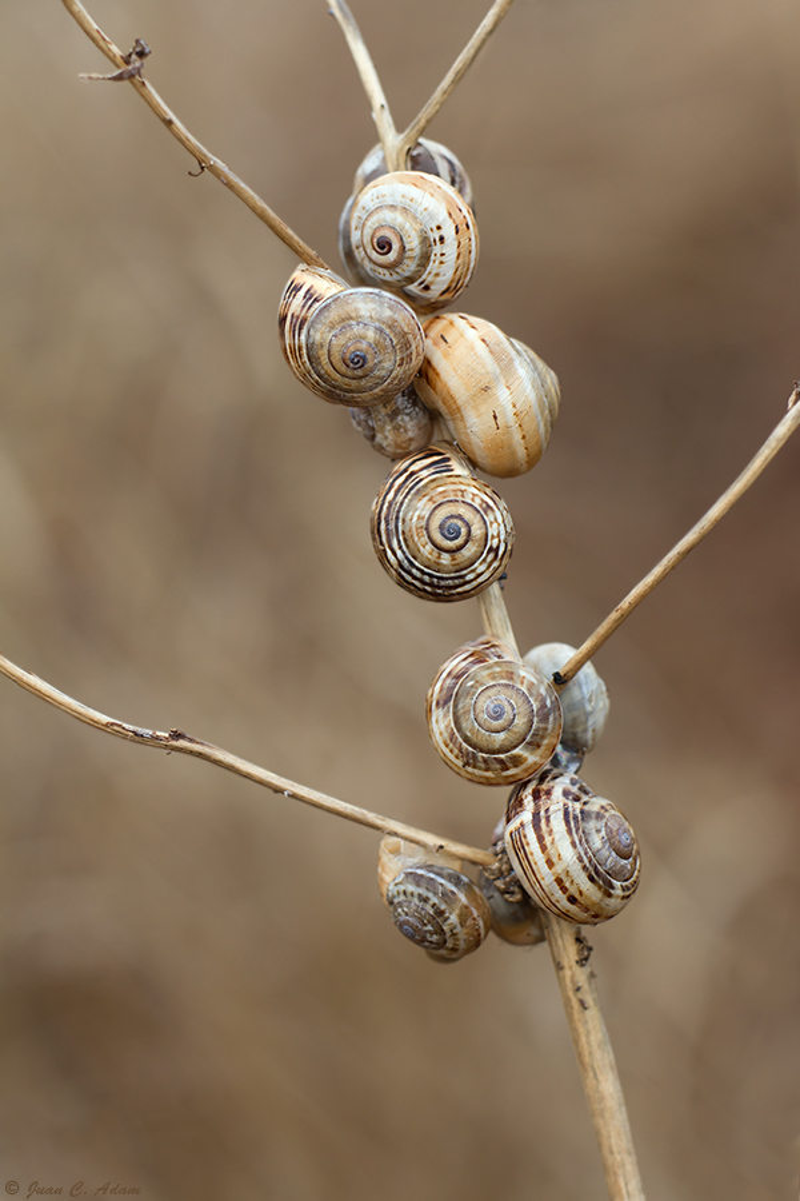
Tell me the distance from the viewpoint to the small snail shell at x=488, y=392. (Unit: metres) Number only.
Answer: 0.112
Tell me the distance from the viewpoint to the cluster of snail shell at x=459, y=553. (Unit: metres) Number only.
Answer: 0.110
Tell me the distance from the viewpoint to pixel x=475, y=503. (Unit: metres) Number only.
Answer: 0.111
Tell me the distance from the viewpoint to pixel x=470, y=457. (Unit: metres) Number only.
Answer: 0.118
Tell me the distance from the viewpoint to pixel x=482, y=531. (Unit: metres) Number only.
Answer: 0.110
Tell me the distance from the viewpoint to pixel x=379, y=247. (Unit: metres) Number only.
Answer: 0.111
